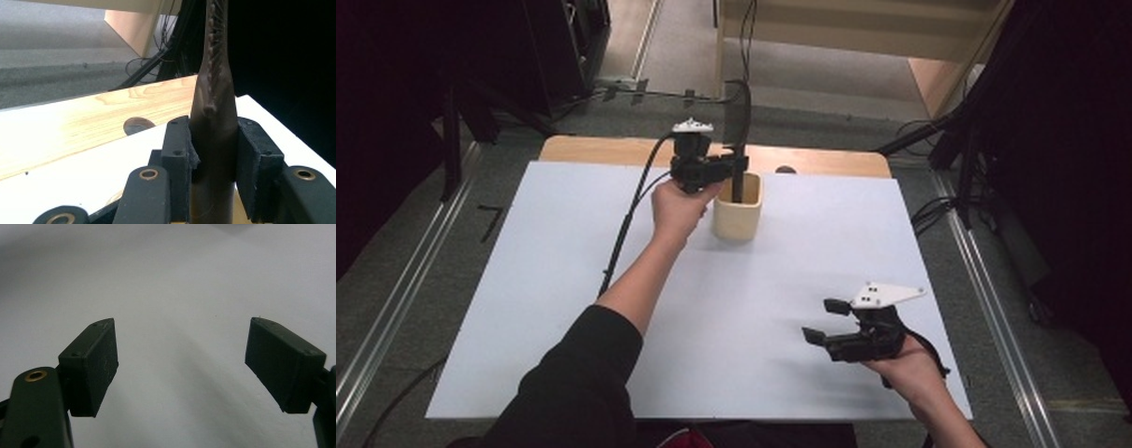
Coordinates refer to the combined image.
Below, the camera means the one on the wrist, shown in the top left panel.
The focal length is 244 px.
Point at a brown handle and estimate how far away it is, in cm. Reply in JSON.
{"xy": [213, 105], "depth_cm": 9.1}
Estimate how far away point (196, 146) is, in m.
0.096
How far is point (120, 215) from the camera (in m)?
0.057
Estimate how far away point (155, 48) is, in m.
1.950
